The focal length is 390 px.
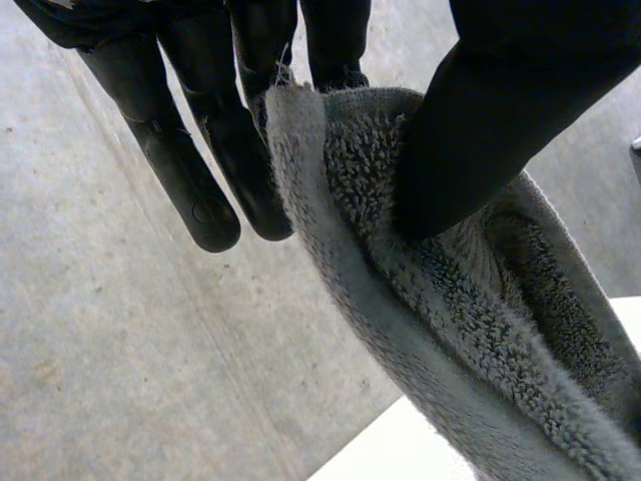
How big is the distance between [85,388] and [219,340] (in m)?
0.221

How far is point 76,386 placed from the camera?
616mm

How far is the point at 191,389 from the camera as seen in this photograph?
2.249 ft

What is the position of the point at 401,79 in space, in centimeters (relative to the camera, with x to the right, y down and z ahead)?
(19.9, -41.0, 97.9)

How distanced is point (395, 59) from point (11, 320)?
0.957 m

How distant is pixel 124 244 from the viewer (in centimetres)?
68.4

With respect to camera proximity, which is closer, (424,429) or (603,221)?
(424,429)

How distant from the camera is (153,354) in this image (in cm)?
67.1

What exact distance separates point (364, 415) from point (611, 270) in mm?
1011

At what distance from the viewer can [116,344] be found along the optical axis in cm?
65.0

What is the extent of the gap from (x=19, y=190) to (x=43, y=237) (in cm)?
8.5

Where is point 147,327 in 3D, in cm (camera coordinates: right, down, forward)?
(-30.0, 14.4, 67.5)

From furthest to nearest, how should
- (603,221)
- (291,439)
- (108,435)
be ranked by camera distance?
(603,221) → (291,439) → (108,435)

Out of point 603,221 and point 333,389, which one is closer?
point 333,389

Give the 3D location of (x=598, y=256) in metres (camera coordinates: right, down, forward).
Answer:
(0.892, 0.039, 1.255)

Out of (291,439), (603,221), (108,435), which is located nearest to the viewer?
(108,435)

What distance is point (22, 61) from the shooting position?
2.169 ft

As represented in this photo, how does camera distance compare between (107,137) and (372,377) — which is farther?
(372,377)

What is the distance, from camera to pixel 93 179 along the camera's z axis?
2.231 ft

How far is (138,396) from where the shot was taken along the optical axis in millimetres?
649

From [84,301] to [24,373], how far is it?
130 millimetres

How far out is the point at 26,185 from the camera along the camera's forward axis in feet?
2.087

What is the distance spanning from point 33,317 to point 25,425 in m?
0.159
